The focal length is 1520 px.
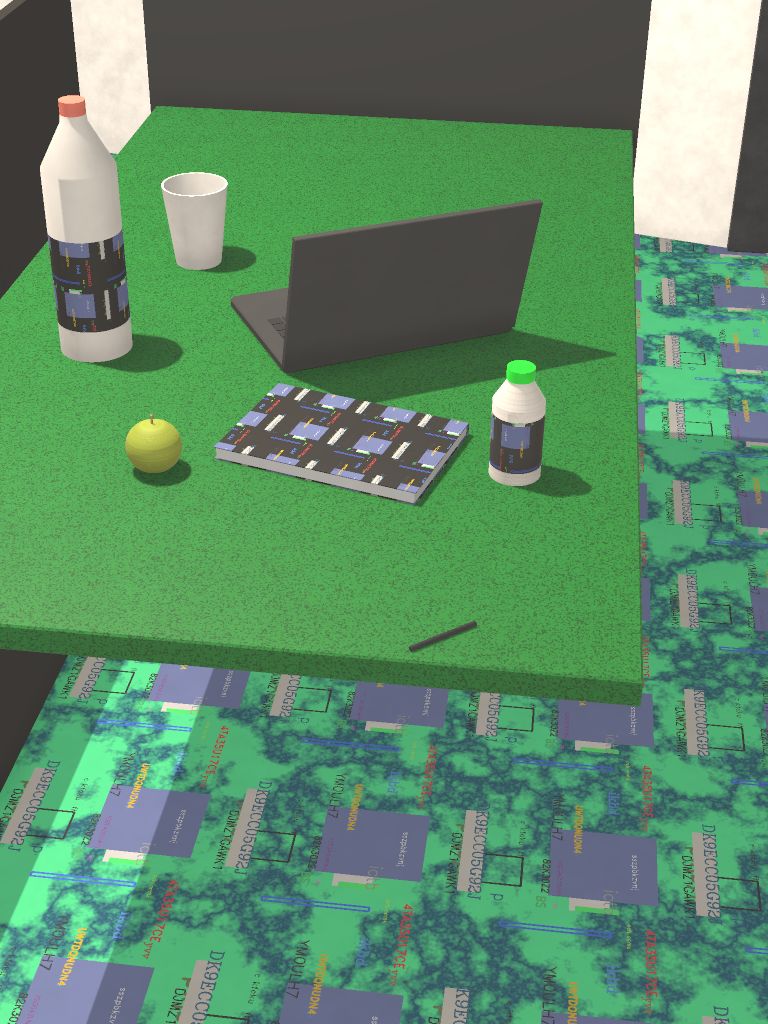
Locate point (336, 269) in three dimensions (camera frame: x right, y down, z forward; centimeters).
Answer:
(-5.4, -27.8, 174.7)

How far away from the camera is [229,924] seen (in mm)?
2345

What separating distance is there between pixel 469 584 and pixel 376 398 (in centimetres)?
38.5

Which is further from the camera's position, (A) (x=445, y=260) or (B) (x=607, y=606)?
(A) (x=445, y=260)

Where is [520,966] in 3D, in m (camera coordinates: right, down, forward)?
(0.204, 0.681, 2.282)

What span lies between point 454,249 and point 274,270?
37.9 centimetres

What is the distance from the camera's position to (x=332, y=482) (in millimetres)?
1623

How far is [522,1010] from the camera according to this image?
2.214 metres

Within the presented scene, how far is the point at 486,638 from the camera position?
1.403 meters

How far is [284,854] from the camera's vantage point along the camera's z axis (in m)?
2.470

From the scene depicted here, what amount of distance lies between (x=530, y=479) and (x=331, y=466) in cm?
21.3

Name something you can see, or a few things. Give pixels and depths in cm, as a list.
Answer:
- laptop (396, 287): 180.4 cm

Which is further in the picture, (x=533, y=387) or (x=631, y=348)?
(x=631, y=348)

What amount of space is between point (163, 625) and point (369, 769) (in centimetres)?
128.6

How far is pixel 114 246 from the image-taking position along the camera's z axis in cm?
179.9

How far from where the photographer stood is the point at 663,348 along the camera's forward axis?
158.05 inches

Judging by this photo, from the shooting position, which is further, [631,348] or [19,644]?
[631,348]

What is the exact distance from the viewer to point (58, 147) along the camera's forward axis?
1.734 metres
